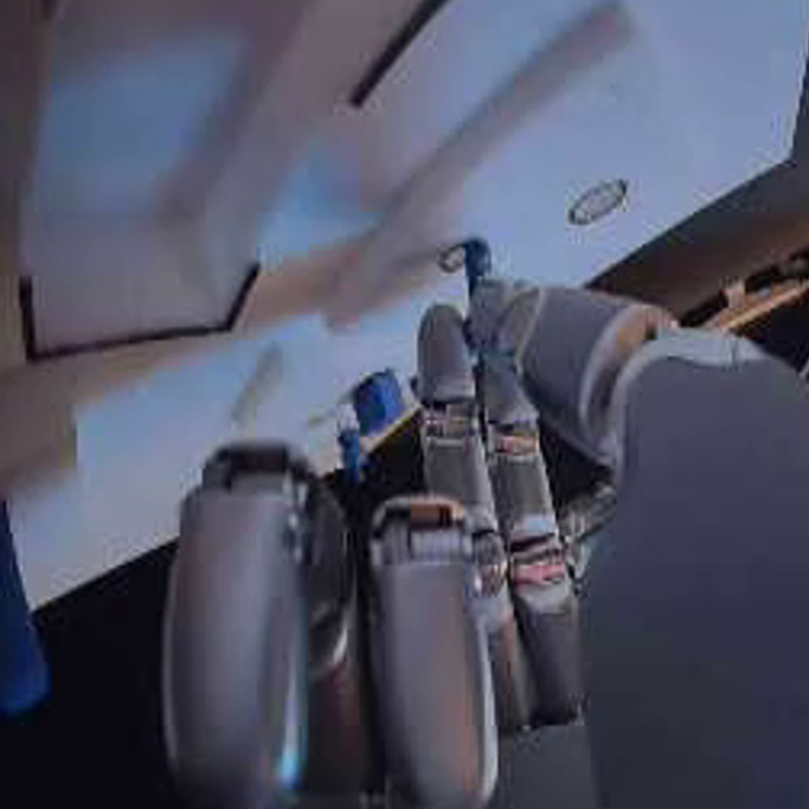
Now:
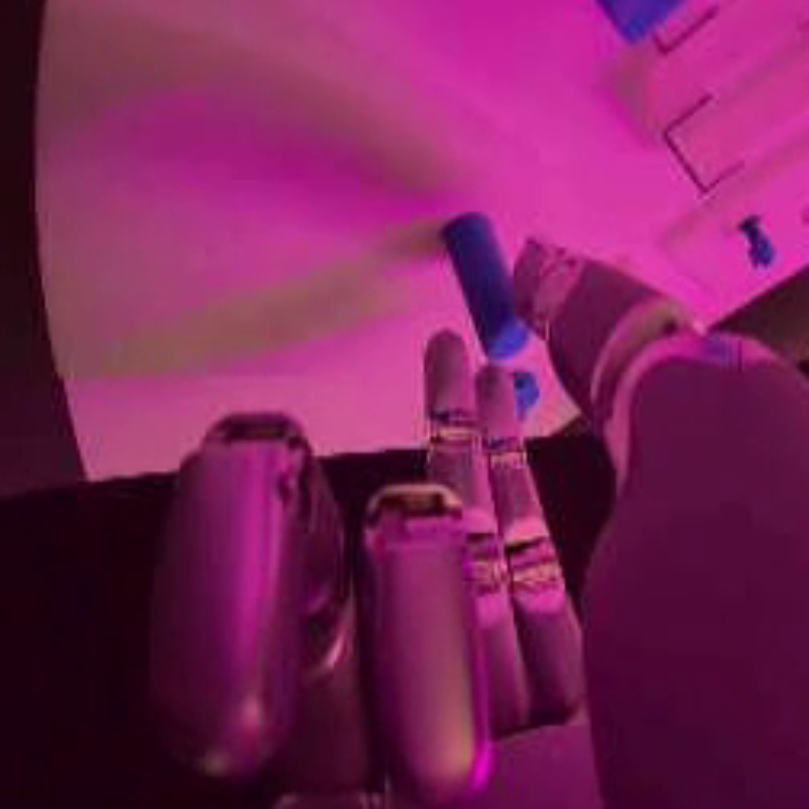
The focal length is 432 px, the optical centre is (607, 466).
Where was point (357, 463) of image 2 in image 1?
[121, 578]
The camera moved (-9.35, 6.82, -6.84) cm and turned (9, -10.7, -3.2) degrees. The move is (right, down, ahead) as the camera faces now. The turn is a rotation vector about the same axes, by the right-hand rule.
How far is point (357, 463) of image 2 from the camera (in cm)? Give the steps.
In image 1: (121, 578)
Lens distortion: too large to triangulate
Estimated depth ≈ 26.8 cm
